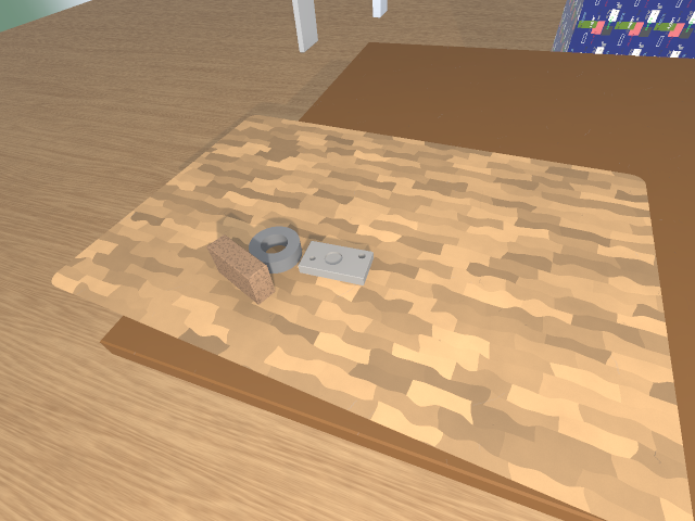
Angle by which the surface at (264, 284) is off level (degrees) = 90
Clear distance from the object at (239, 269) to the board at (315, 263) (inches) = 1.4
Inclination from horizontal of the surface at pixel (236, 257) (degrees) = 0
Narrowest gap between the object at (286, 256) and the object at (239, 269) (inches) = 0.3
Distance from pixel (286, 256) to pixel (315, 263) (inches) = 1.3
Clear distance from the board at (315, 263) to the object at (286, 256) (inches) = 0.3
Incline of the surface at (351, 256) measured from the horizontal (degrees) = 0
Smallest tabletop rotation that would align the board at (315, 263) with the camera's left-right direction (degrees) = 18
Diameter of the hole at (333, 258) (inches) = 0.8
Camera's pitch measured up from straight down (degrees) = 43
